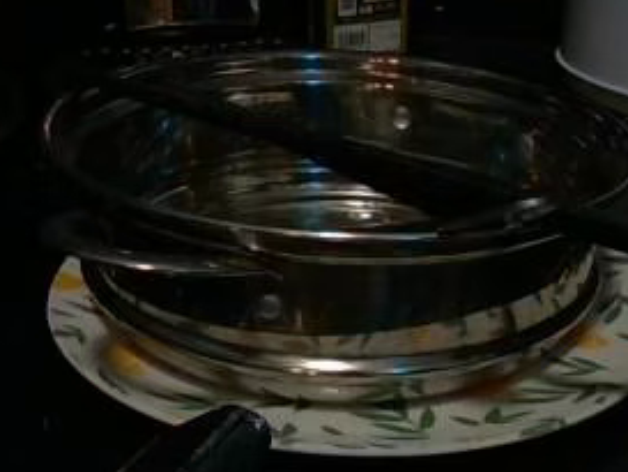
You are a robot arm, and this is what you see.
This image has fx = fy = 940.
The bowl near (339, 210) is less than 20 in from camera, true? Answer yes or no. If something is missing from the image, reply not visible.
Yes

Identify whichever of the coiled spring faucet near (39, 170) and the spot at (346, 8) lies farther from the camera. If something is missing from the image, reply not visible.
not visible

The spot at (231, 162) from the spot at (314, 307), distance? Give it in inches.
3.7 in

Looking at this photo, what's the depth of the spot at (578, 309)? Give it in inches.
10.2 in

